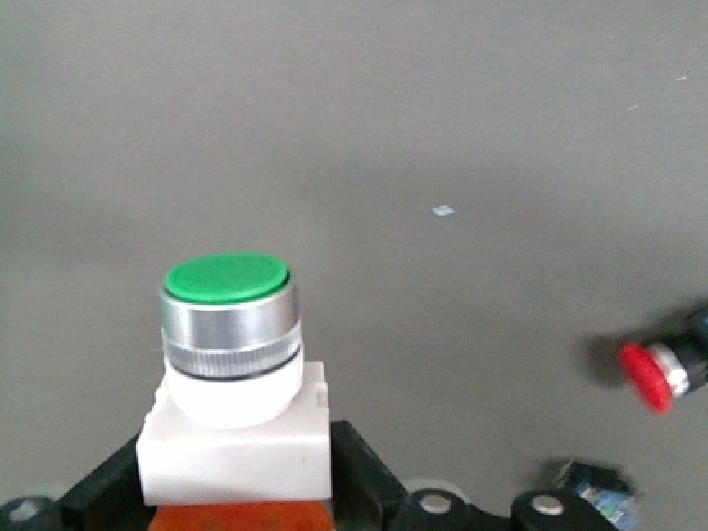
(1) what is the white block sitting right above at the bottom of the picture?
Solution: the white block is just above an orange piece.
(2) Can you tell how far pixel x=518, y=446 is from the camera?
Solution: 394 millimeters
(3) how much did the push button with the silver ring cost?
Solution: can't tell from the photo
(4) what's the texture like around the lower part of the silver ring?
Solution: it has fine vertical ridges running around it.
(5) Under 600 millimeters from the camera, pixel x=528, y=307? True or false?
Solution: true
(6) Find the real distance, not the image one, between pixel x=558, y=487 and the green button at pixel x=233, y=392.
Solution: 332 millimeters
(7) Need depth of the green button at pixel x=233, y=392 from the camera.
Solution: 121 millimeters
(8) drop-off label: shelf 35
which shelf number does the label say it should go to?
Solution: the label says it should go to shelf 35.
